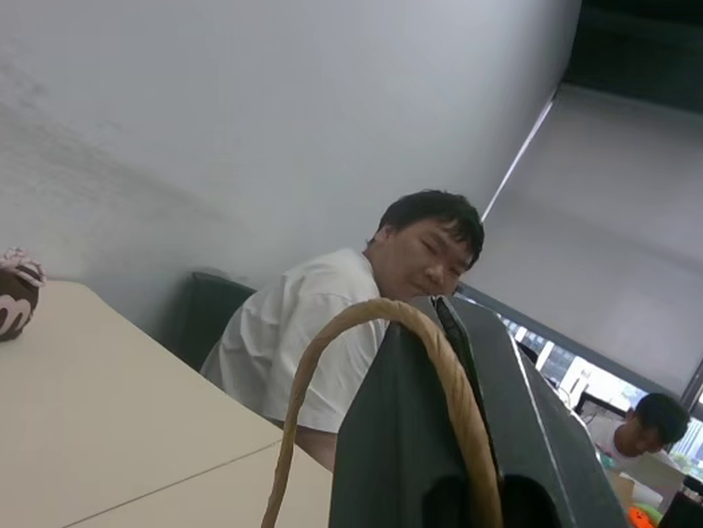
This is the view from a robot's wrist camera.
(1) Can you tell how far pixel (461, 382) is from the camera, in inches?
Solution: 2.5 inches.
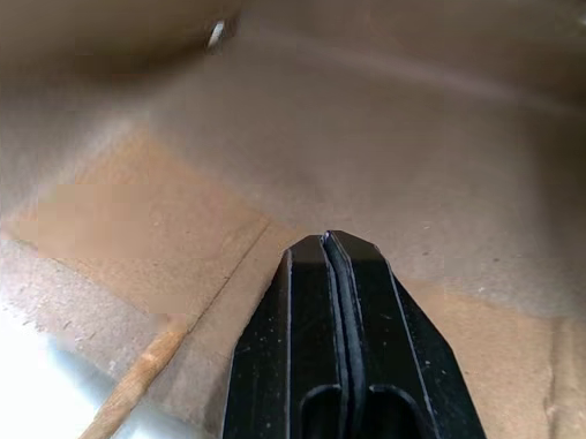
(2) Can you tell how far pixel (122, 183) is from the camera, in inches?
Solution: 4.5 inches.
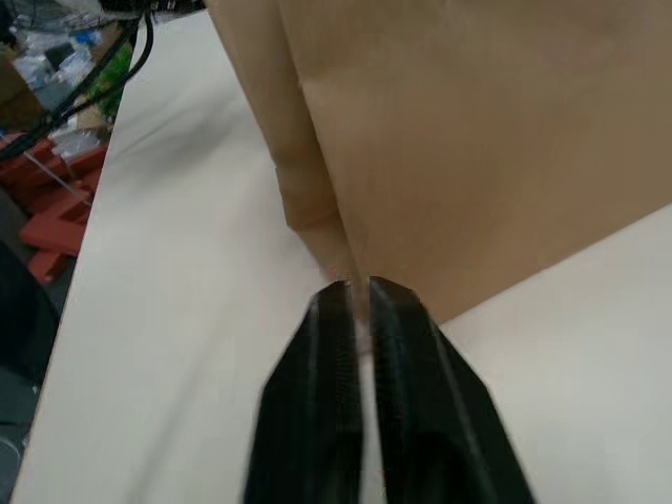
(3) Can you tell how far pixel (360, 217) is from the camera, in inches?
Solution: 4.2 inches.
